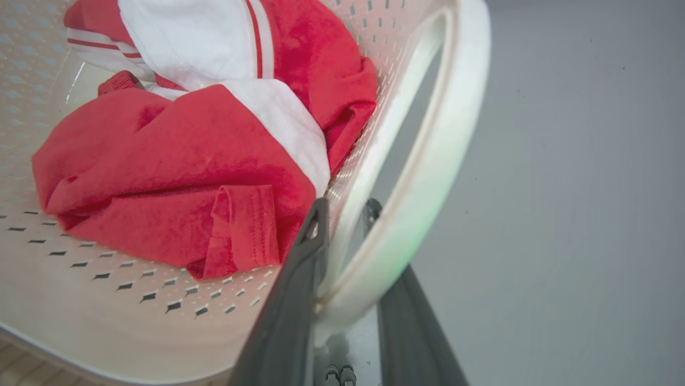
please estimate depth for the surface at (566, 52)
I'd say 0.482 m.
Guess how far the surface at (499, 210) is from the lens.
0.315 m or so.
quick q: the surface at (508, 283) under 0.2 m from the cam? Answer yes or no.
no
